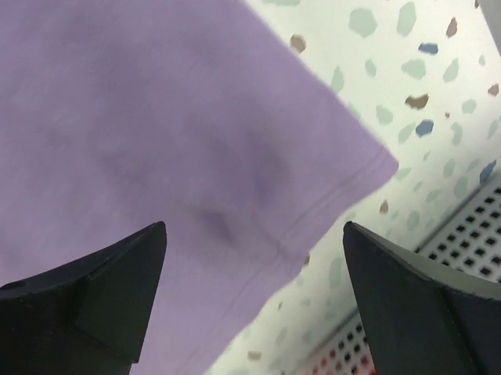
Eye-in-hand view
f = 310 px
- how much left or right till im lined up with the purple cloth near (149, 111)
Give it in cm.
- Lining my fingers up with the purple cloth near (149, 111) takes a sideways move of 5.6 centimetres to the left.
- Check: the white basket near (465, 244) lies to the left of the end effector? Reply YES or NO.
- NO
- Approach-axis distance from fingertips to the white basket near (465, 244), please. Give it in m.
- The along-axis distance from the fingertips to the white basket near (465, 244) works out to 0.036 metres.
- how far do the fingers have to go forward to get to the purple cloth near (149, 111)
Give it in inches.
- Projected onto the approach axis, the distance from the fingertips to the purple cloth near (149, 111) comes to 2.2 inches.
